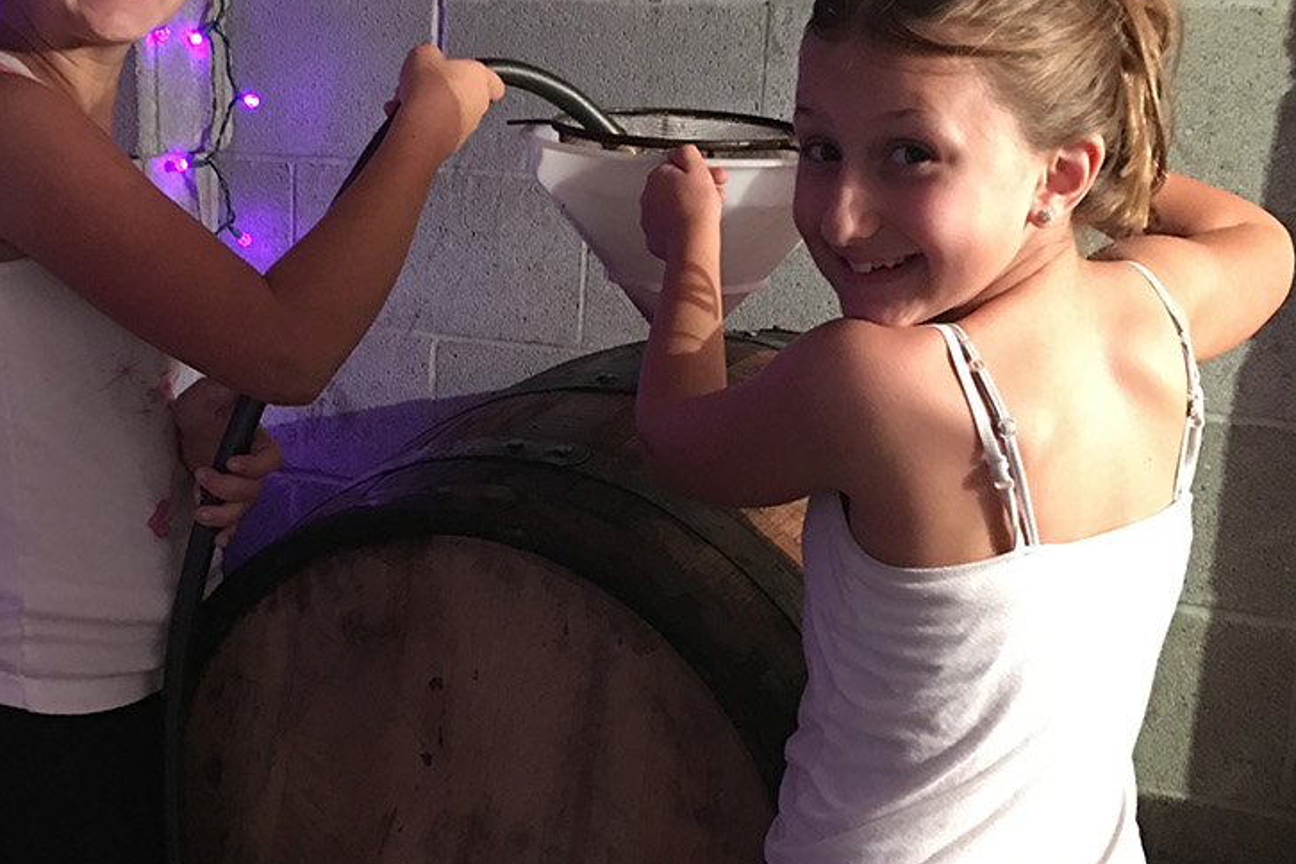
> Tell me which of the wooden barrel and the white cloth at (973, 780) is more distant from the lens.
wooden barrel
